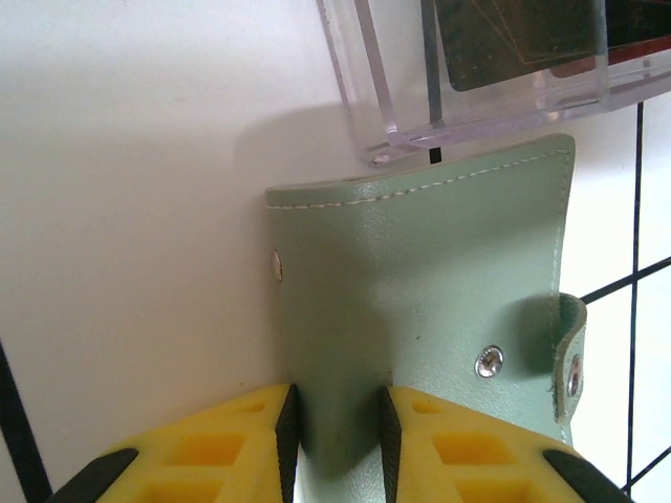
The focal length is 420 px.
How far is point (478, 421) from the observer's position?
0.236 ft

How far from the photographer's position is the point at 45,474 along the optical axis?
7.5cm

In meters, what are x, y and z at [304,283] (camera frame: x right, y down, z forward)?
(-0.006, 0.006, 0.080)

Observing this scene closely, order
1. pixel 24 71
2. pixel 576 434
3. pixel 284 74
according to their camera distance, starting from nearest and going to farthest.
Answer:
pixel 24 71 < pixel 284 74 < pixel 576 434

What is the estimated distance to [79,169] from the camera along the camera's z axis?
71 mm

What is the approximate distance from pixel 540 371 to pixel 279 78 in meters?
0.099

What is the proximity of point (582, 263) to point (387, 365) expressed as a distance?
0.099m

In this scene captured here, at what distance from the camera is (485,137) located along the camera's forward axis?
11.1 centimetres

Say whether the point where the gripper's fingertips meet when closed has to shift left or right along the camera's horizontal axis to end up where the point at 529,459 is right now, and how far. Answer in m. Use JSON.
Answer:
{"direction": "right", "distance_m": 0.027}

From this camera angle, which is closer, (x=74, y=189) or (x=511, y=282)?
(x=74, y=189)

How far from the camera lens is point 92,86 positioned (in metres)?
0.070

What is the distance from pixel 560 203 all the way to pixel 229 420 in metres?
0.090

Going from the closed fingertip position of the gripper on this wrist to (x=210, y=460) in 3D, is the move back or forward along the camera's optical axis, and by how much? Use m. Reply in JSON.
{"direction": "back", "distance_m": 0.023}

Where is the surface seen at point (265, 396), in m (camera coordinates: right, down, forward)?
(-0.014, 0.029, 0.083)

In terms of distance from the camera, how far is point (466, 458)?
0.071m

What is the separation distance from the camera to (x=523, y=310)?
0.340 feet

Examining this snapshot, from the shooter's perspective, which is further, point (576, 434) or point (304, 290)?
point (576, 434)

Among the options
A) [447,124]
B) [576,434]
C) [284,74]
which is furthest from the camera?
[576,434]

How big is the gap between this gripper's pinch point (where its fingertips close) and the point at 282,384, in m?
0.015

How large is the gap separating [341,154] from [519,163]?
0.040 meters

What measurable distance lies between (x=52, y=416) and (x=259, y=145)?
0.064 meters

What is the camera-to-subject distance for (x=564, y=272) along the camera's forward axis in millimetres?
142

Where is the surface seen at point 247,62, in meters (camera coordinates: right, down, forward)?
(-0.017, -0.038, 0.082)

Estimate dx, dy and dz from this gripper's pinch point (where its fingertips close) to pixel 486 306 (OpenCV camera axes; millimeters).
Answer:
(35, -22, 4)

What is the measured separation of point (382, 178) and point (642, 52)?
0.197 ft

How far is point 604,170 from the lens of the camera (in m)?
0.145
